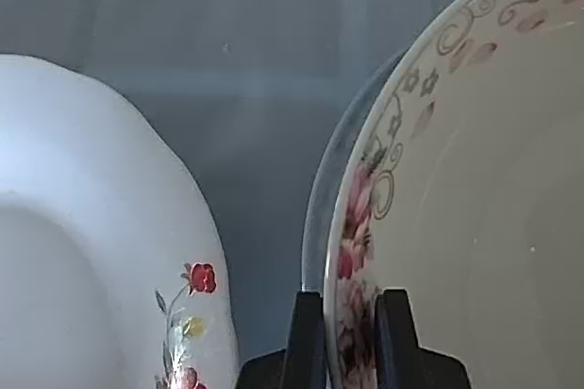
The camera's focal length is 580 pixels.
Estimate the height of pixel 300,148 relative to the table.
0.0 centimetres
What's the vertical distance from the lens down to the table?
18.2 centimetres
